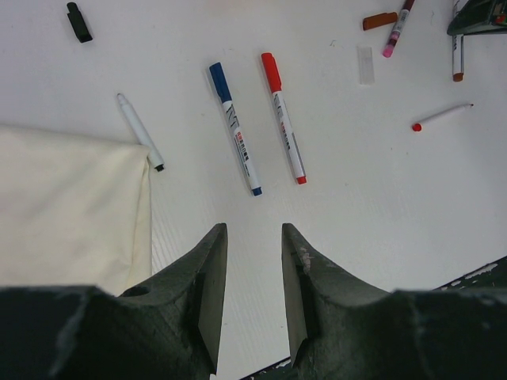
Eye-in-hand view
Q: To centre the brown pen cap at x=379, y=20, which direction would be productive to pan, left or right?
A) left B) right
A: B)
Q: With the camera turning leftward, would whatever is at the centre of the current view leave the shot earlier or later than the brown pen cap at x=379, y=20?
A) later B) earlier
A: A)
